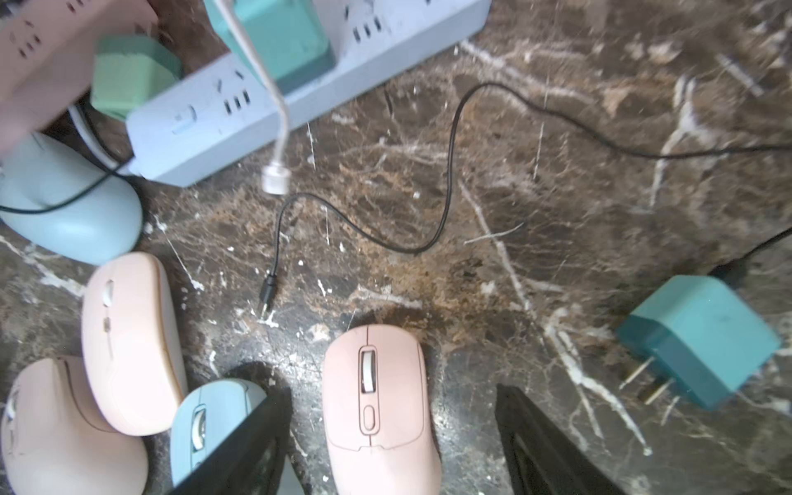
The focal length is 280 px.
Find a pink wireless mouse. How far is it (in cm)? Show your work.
Position in the image: (375, 401)
Edges: (324, 422), (428, 406)
Span in the image = √((428 − 324)² + (422 − 406)²) = 105 px
True span ≈ 5.4 cm
Distance = focal length × true span / span in the image = 280 × 5.4 / 105 = 14.4 cm
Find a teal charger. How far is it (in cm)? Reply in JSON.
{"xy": [705, 341], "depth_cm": 12.7}
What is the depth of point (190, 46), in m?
0.202
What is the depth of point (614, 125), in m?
0.161
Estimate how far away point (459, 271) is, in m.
0.169
